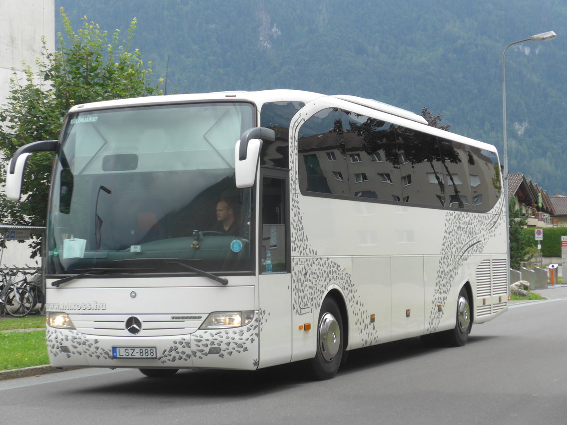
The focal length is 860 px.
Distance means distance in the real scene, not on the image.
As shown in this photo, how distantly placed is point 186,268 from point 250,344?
1.00 metres

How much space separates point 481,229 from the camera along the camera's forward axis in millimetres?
16141

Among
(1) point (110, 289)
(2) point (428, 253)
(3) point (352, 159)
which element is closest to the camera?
(1) point (110, 289)

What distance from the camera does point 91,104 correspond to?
9.70m

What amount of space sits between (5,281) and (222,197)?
1580 centimetres

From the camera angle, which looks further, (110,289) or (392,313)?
(392,313)

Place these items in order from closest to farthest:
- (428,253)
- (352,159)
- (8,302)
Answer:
(352,159)
(428,253)
(8,302)

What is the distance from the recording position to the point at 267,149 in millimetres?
9297

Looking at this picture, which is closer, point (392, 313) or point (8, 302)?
point (392, 313)

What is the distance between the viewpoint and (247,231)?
28.8ft

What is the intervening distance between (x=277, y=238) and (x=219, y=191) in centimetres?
88

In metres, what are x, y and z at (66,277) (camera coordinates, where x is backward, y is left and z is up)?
(-9.06, 2.28, -0.69)

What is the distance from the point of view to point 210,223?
8.77 metres

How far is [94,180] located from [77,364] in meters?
1.94

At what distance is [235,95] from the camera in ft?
30.5

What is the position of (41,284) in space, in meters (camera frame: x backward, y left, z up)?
(-23.34, 6.56, -1.95)

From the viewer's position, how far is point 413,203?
13133 mm

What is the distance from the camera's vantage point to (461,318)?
49.9 ft

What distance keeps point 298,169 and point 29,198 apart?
15.0 metres

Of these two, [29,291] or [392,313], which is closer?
[392,313]

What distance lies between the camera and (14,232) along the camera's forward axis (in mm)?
22641

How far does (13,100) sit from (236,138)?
16435mm

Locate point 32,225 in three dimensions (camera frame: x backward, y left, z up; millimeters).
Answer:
(-24594, 7163, -357)
